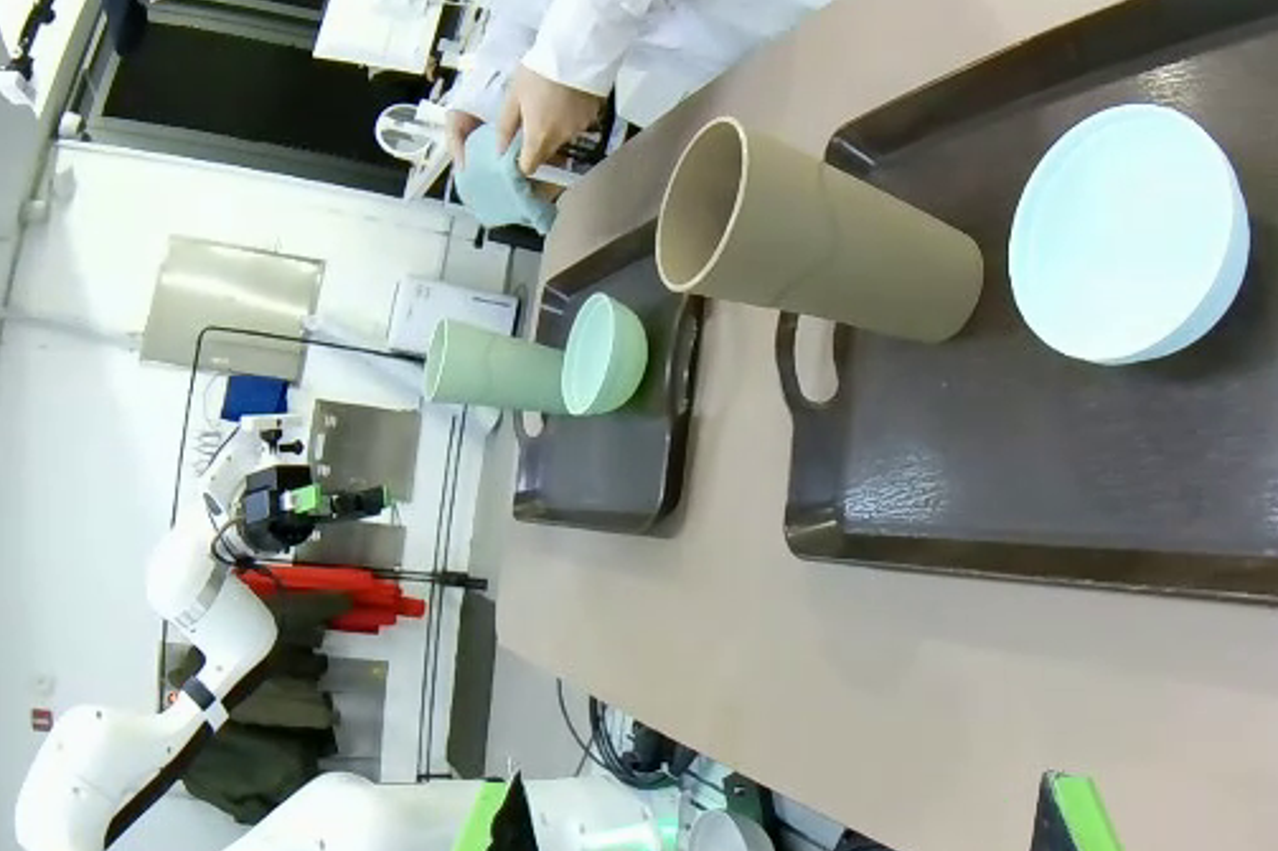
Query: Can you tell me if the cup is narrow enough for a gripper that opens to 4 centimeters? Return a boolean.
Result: False
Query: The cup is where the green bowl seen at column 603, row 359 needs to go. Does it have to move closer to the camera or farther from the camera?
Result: Closer
